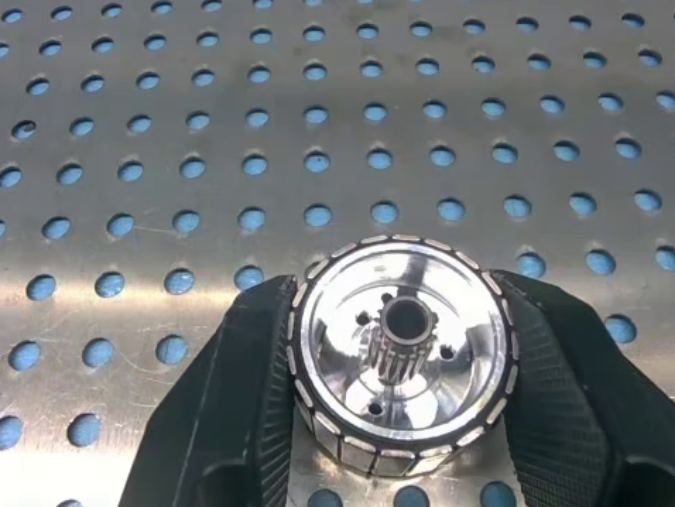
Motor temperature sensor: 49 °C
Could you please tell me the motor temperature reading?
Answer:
The motor temperature reading is 49 °C.
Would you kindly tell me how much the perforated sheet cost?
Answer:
The photo can't tell me that.
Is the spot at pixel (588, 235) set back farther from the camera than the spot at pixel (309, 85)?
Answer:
no
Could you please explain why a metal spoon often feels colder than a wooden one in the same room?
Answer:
Metal conducts heat away from your hand faster than wood does.
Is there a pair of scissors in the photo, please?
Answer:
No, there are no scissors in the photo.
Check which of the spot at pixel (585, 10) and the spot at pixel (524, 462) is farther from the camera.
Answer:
That would be the spot at pixel (585, 10).
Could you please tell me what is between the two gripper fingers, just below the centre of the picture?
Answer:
A round, shiny metal part
